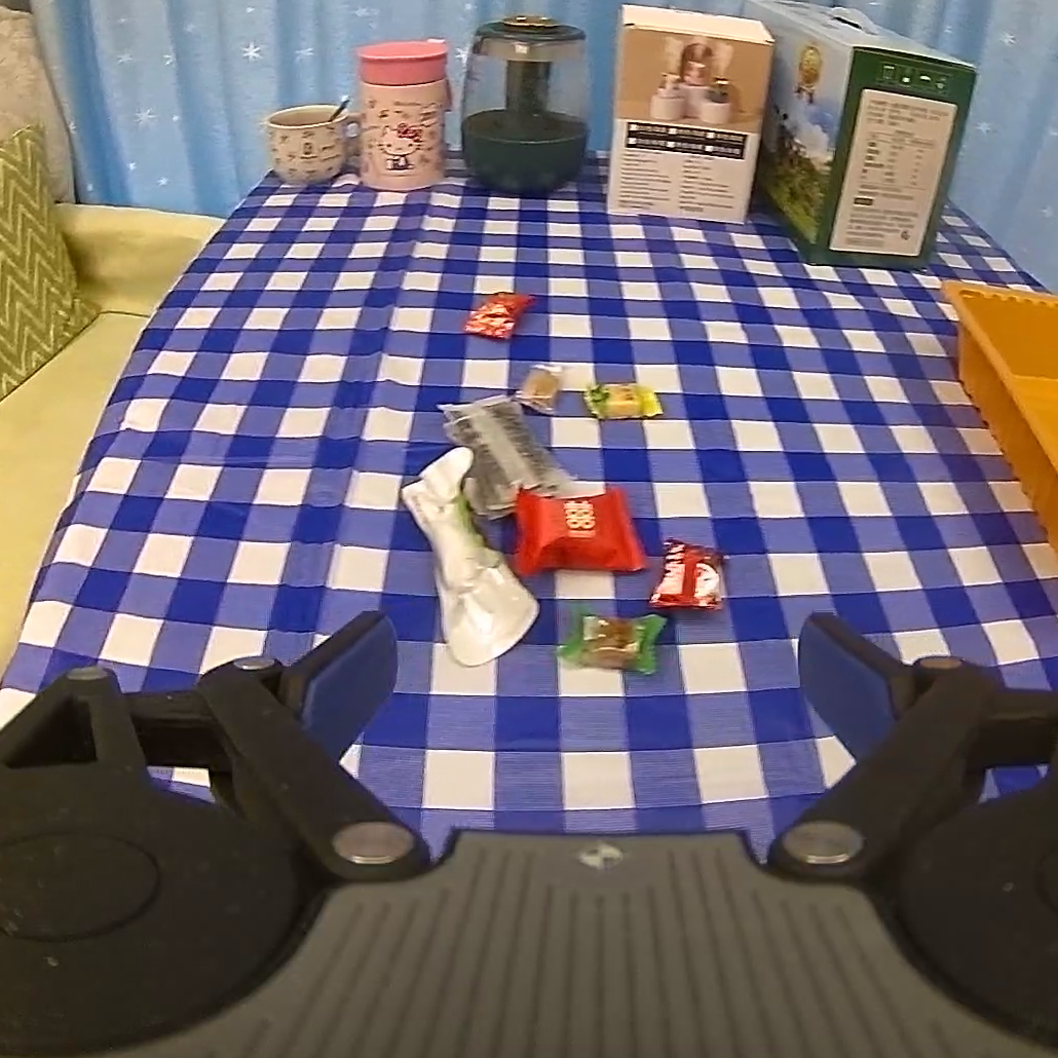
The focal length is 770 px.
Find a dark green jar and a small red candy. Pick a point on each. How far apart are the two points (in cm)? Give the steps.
Dark green jar: at (525, 133), depth ≈ 68.5 cm
Small red candy: at (690, 582), depth ≈ 35.8 cm
Difference across the image ≈ 37.4 cm
Depth difference = 68.5 - 35.8 = 32.7 cm
Distance = √(difference across the image² + depth difference²) = √(37.4² + 32.7²) = 49.7 cm
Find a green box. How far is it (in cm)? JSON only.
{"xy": [867, 109], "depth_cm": 55.4}
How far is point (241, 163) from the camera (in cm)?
106.1
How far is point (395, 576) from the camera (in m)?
0.359
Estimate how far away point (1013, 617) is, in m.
0.365
